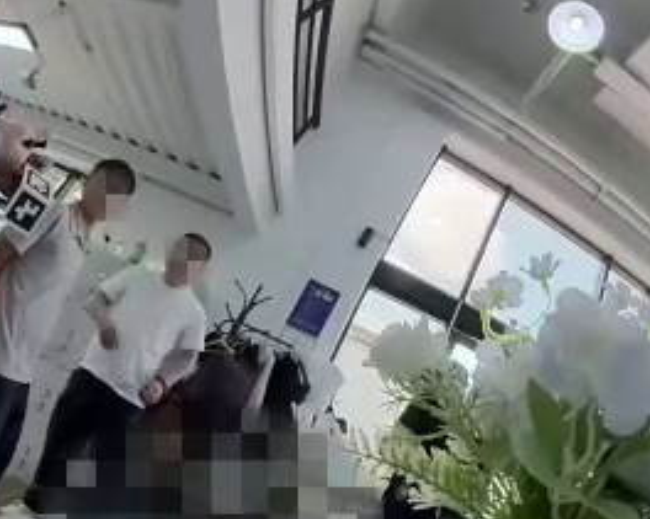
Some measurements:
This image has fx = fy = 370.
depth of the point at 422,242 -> ~13.2 feet
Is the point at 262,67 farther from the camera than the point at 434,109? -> no
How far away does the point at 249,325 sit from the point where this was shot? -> ~10.2 feet
